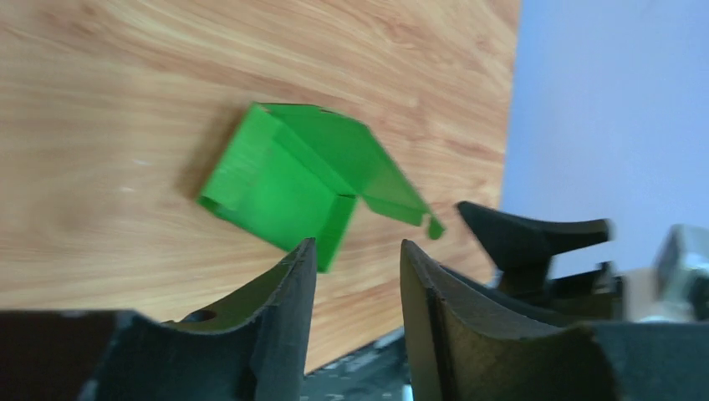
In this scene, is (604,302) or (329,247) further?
(329,247)

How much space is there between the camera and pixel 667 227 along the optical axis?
0.611 meters

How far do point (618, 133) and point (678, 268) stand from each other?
555 millimetres

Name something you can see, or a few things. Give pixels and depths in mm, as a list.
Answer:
- paper box [284,184]: 309 mm

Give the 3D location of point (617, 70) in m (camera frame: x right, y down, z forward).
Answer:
(0.468, -0.243, 0.652)

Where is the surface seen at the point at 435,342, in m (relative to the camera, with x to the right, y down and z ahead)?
(0.017, 0.031, 0.081)

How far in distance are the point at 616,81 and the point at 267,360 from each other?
0.801 meters

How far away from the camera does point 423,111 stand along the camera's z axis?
0.467m

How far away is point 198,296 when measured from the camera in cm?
26.1

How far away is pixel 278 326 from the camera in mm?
77

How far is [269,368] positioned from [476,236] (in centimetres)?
28.9

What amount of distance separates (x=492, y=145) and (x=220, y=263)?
54.9 centimetres

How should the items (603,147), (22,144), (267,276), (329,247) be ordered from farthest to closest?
(603,147)
(329,247)
(22,144)
(267,276)

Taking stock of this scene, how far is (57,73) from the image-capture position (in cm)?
18.8

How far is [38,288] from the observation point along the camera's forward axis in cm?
19.2

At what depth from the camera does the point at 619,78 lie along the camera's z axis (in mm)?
650

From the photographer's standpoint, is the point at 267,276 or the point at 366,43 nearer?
the point at 267,276

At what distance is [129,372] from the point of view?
3.3 centimetres
